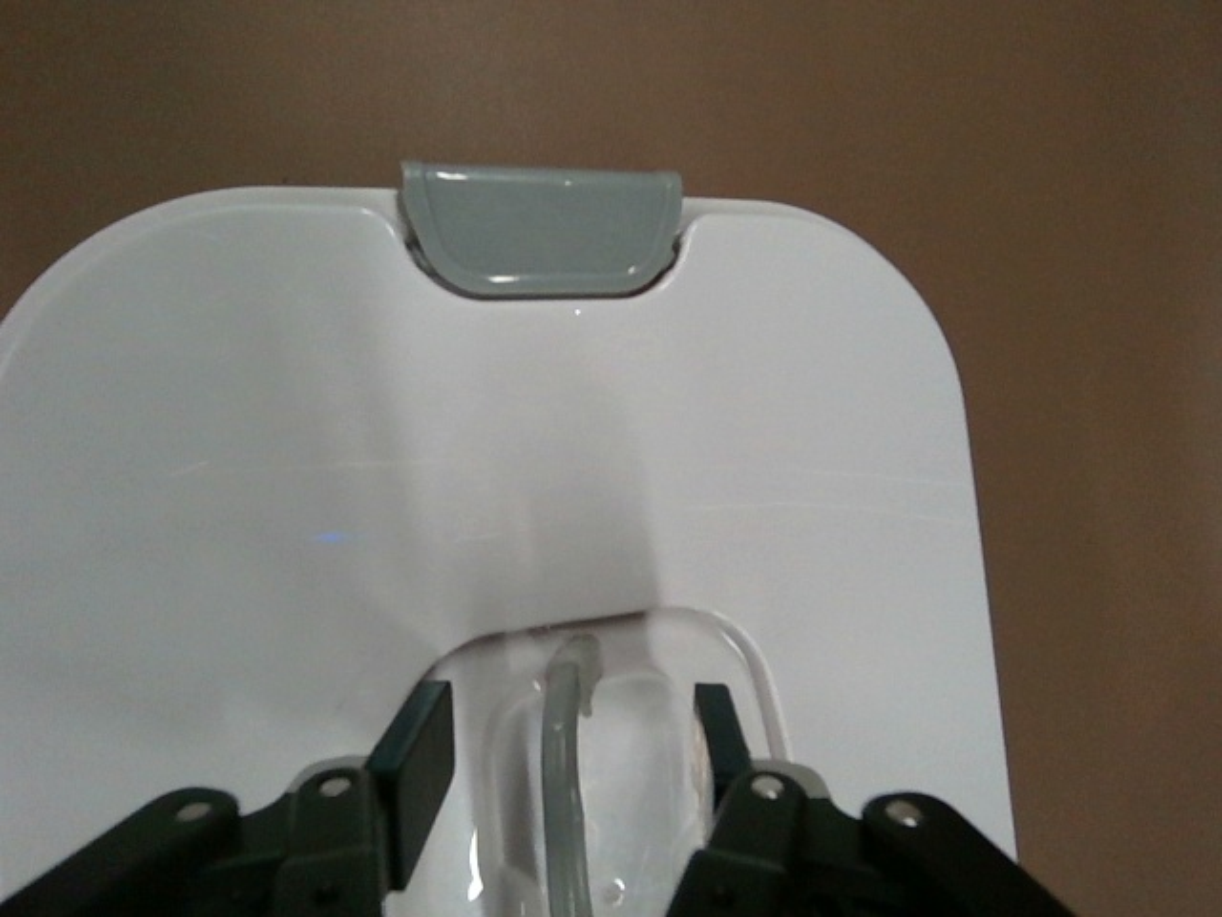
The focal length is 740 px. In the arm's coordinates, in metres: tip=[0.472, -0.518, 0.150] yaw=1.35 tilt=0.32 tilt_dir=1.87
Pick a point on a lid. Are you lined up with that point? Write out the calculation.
Lid: pixel (287, 476)
Spot straight below the gripper: (568, 744)
Error right in the picture ≈ -0.060 m
Error up in the picture ≈ 0.061 m
Picture right, in the arm's axes = (cos(yaw), sin(yaw)) = (cos(1.35), sin(1.35)) = (0.219, 0.976)
Picture up, in the arm's axes = (-sin(yaw), cos(yaw)) = (-0.976, 0.219)
Move = error right × picture right + error up × picture up = -0.060 × (0.219, 0.976) + 0.061 × (-0.976, 0.219) = (-0.073, -0.045) m
Goal = tip + move = (0.472, -0.518) + (-0.073, -0.045) = (0.399, -0.563) m
Length of the move = √((-0.073)² + (-0.045)²) = 0.086 m
Lined up (within 0.02 m)? 0.086 ≥ 0.02, so no
